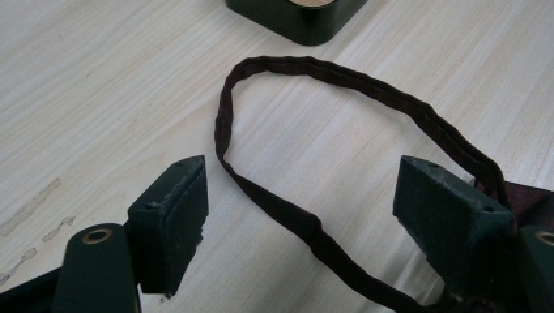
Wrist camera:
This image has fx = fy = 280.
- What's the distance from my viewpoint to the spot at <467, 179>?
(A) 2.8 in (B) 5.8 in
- (B)
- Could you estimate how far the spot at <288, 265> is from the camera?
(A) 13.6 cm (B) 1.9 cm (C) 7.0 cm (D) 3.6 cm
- (A)
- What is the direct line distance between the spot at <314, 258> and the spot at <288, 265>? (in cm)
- 1.3 cm.
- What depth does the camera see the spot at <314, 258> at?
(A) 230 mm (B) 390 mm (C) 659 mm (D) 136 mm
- (D)
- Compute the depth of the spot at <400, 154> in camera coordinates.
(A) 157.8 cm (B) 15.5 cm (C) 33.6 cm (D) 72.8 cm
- (B)
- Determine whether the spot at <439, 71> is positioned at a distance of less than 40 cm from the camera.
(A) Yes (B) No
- (A)
